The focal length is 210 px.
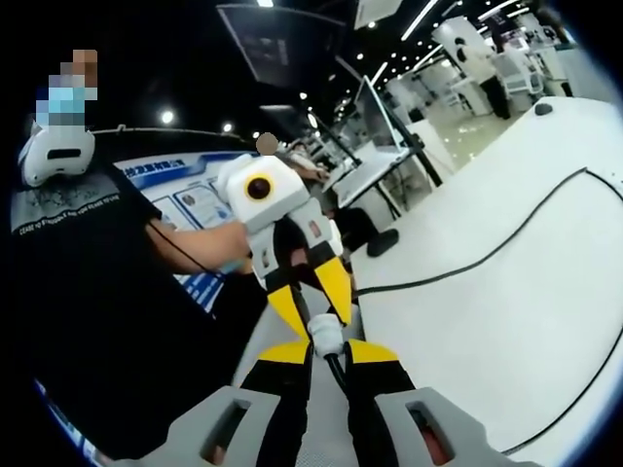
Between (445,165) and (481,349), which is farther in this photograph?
(445,165)

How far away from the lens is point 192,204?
1749 mm

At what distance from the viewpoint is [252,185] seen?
0.545ft

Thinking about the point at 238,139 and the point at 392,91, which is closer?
the point at 238,139

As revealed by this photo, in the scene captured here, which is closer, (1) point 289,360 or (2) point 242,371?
(1) point 289,360

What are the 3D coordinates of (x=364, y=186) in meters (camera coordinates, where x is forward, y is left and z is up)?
(0.576, -0.127, 0.162)

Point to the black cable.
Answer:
[337, 367]

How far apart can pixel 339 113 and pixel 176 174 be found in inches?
160.93

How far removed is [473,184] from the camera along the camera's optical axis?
417 millimetres

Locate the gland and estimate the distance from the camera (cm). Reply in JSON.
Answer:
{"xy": [326, 335], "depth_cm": 11.3}

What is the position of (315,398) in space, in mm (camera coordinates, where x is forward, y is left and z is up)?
(235, 7, -227)

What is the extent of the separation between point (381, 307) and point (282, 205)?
29.1cm

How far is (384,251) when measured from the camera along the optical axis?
0.510 meters

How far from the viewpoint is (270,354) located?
81 mm

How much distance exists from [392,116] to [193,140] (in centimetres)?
258.4

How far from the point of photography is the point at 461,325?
218 millimetres

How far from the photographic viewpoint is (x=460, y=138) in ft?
8.121

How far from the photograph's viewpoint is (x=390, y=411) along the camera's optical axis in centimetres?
4.4

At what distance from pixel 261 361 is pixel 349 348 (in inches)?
1.84
